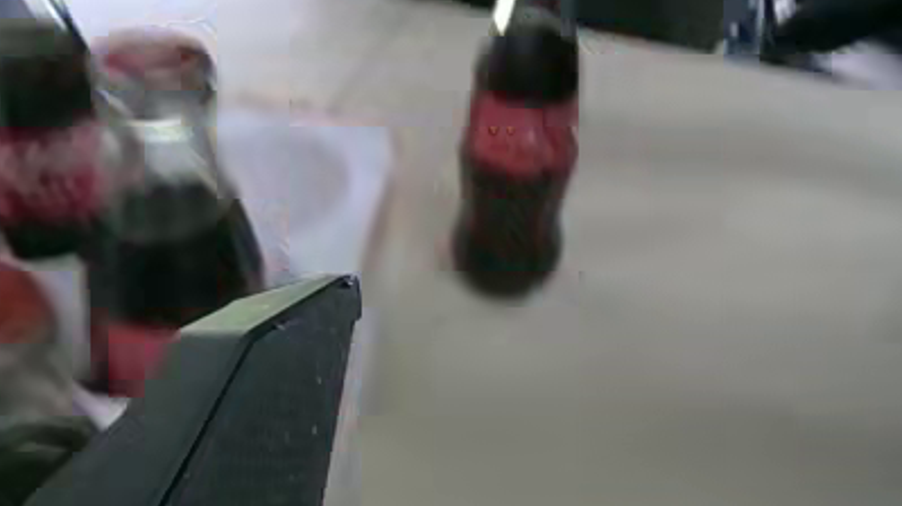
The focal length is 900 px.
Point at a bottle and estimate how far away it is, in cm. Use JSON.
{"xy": [521, 145], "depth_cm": 38.5}
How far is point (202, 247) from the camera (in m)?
0.241
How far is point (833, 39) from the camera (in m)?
0.353
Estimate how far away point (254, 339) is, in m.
0.076
